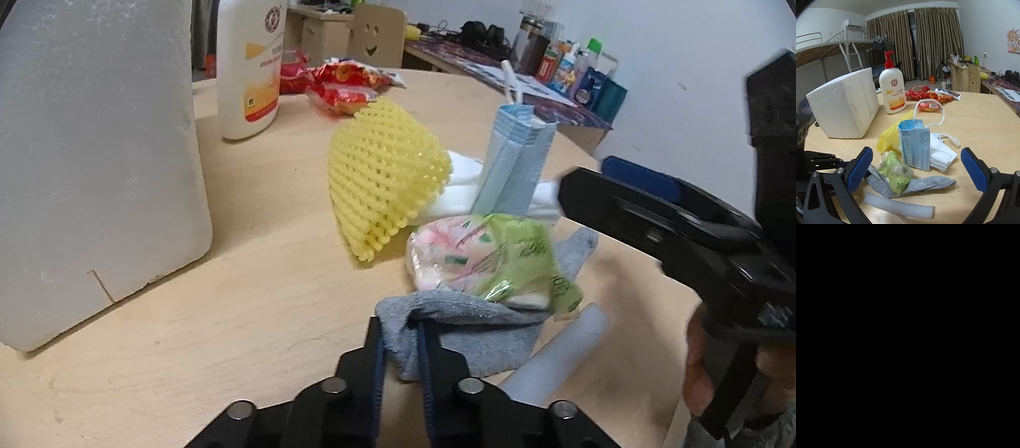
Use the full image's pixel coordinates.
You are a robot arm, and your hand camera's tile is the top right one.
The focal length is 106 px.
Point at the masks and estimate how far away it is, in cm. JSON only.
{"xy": [916, 144], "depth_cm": 14.4}
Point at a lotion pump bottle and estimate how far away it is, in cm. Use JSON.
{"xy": [893, 89], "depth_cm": 30.4}
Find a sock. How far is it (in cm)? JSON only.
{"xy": [933, 184], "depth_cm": 11.6}
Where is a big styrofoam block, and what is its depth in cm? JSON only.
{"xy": [844, 107], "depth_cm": 19.7}
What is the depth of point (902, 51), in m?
3.06
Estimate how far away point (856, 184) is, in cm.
6.4
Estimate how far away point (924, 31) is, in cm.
255.2
